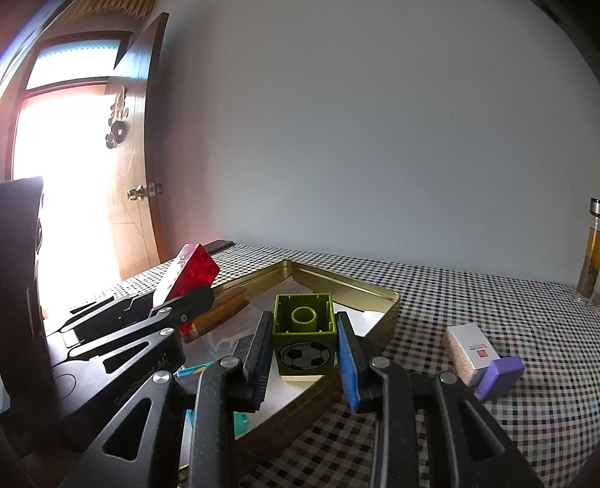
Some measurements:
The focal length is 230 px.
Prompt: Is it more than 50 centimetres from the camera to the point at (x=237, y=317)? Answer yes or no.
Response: no

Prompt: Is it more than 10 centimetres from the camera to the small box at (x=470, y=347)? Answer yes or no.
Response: yes

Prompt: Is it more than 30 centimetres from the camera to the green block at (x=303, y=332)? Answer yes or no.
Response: no

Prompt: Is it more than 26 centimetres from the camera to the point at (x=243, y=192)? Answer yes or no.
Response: yes

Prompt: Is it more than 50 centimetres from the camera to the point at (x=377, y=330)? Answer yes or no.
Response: no

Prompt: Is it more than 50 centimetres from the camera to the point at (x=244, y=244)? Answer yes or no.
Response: yes

